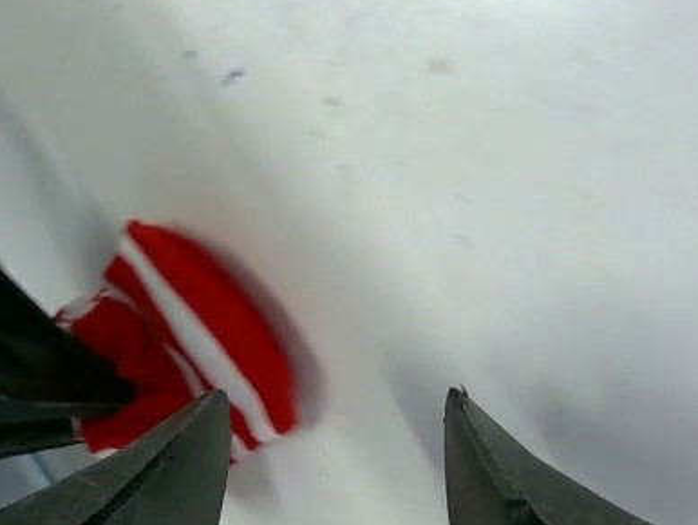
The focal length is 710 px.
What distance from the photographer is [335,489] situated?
0.770 ft

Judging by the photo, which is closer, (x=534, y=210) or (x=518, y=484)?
(x=518, y=484)

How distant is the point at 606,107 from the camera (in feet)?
0.46

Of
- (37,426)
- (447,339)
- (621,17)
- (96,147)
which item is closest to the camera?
(621,17)

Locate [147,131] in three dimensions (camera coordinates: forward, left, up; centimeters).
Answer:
(22.5, 6.2, 4.0)

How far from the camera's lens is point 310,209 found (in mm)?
196

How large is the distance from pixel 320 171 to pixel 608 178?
2.95 inches

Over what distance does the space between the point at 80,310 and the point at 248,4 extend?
12.5 centimetres

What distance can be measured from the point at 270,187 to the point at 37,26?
105 mm

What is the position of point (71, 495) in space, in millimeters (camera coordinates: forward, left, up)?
(90, 36, -30)

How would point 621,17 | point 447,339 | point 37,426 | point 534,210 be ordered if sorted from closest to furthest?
point 621,17 < point 534,210 < point 447,339 < point 37,426

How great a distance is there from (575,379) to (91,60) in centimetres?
17.4

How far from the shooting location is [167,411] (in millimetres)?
241

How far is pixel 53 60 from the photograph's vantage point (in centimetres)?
24.2

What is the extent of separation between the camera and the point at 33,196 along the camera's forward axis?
0.926ft

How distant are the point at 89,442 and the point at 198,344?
50mm

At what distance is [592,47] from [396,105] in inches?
1.84

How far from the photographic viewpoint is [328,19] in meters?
0.17

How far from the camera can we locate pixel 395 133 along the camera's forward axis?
171 millimetres

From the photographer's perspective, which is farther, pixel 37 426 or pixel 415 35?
pixel 37 426

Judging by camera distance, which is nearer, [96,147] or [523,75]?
[523,75]

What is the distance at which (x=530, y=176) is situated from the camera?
154 mm

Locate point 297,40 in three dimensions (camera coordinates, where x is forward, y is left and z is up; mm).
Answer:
(179, 13, 54)
